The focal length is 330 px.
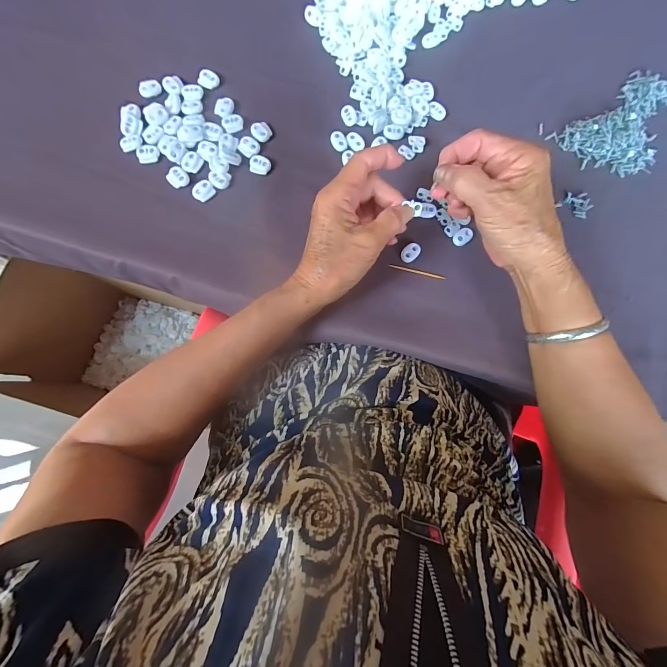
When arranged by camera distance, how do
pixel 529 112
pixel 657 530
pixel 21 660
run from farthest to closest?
pixel 529 112 → pixel 657 530 → pixel 21 660

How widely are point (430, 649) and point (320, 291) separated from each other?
217 millimetres

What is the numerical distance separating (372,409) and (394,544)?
0.108m

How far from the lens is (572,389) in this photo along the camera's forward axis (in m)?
0.275

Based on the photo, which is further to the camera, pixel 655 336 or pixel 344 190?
pixel 655 336

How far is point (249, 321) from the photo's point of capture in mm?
271

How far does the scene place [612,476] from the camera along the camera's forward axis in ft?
0.870

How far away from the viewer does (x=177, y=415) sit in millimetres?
266

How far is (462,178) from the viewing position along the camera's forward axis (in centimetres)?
24.9

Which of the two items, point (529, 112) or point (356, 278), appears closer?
point (356, 278)

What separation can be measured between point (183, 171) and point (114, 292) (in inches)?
23.15

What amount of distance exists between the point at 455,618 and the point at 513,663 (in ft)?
0.083

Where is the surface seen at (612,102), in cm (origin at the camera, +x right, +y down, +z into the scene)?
(32.8, -27.2, 38.8)

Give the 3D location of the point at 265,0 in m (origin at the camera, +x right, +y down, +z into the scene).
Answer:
(-0.081, -0.396, 0.392)

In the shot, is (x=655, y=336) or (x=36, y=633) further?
(x=655, y=336)

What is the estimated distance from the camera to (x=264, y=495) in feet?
0.623

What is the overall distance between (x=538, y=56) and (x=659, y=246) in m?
0.269

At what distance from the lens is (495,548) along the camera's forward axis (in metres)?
0.191

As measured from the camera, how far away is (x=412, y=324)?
0.366 meters

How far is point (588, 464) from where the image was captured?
279mm

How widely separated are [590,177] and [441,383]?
0.958 feet

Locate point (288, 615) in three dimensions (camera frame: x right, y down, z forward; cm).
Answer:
(-1.8, 11.3, 13.3)

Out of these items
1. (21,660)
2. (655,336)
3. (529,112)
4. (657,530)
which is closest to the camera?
(21,660)
